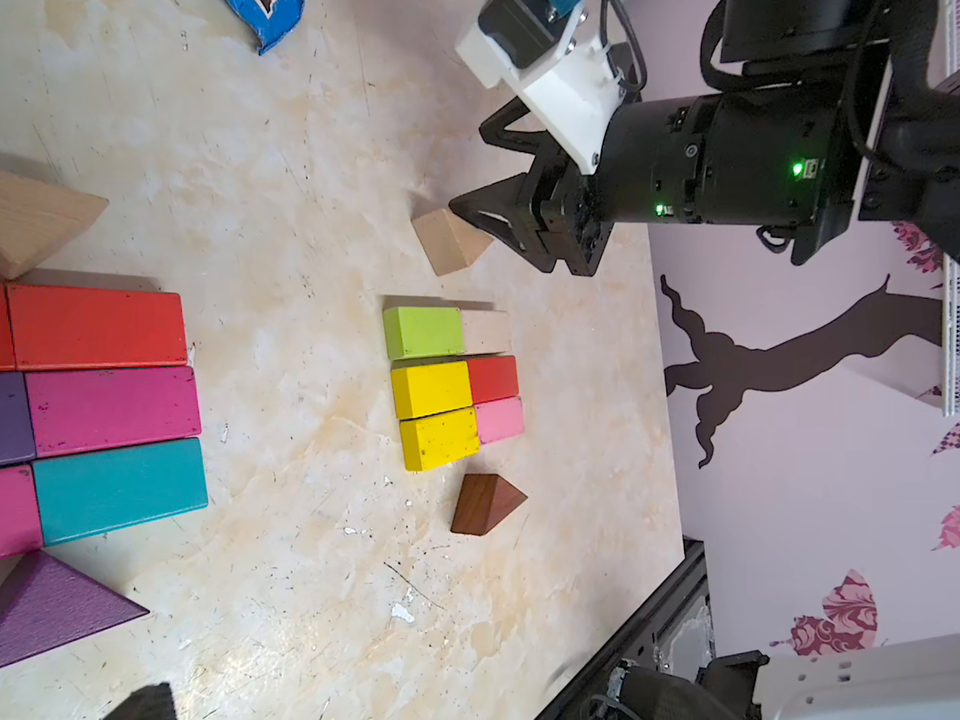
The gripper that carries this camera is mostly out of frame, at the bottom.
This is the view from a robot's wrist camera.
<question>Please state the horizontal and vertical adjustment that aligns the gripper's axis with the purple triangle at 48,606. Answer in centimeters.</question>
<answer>Left by 11.9 centimeters / down by 3.8 centimeters</answer>
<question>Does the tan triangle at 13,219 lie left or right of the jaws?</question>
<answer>Left</answer>
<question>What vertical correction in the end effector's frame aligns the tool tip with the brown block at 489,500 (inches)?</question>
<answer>Down by 4.4 inches</answer>
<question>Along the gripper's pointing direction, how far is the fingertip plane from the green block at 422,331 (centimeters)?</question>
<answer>25.4 centimeters</answer>
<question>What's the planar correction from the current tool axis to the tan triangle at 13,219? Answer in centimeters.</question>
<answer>Left by 12.9 centimeters / up by 6.9 centimeters</answer>
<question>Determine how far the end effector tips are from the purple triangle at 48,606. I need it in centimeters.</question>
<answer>14.0 centimeters</answer>
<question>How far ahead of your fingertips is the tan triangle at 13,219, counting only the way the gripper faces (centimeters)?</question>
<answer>11.6 centimeters</answer>
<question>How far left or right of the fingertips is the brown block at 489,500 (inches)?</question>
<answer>Right by 2.1 inches</answer>
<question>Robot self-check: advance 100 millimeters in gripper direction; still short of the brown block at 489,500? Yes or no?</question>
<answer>Yes</answer>
